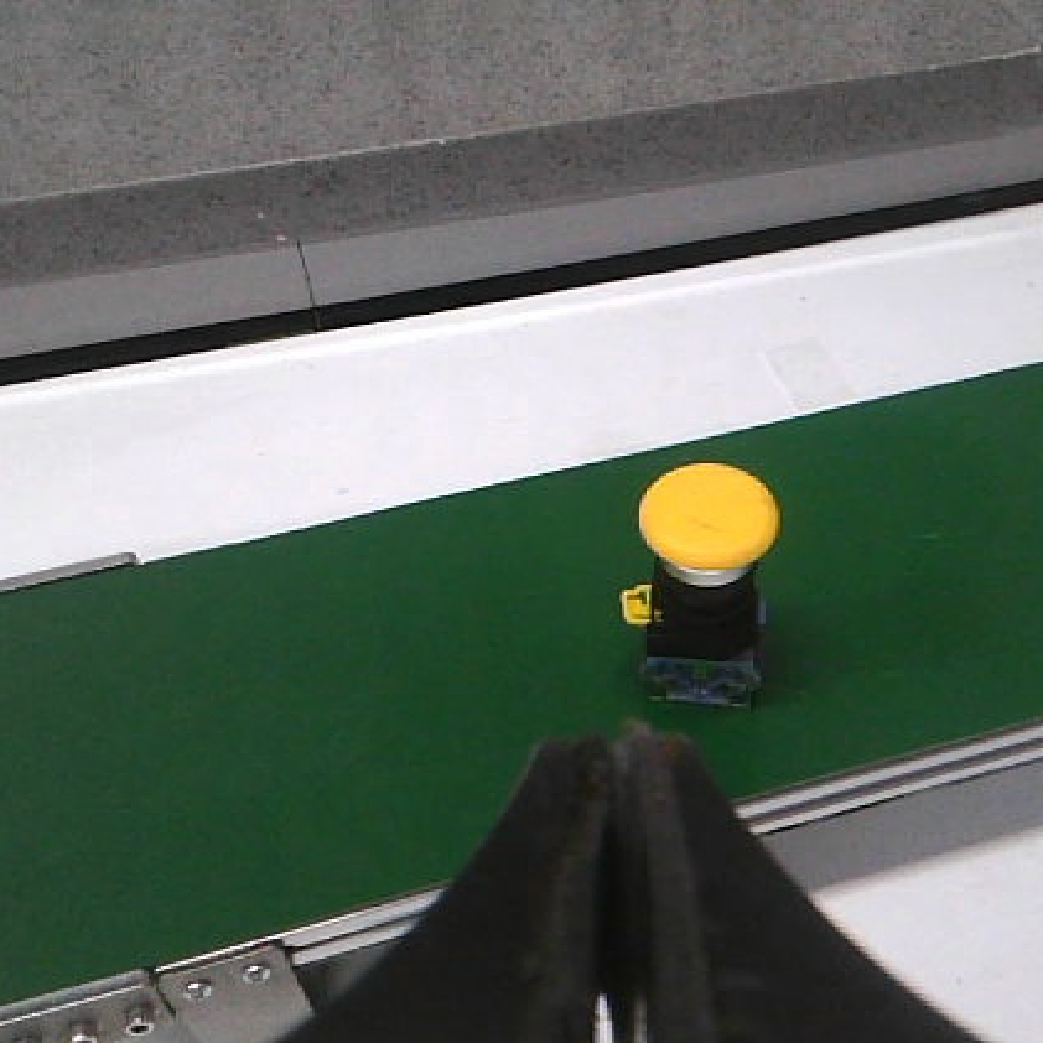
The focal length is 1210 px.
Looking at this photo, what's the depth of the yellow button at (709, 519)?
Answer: 0.33 metres
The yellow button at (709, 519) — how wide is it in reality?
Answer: 0.04 metres
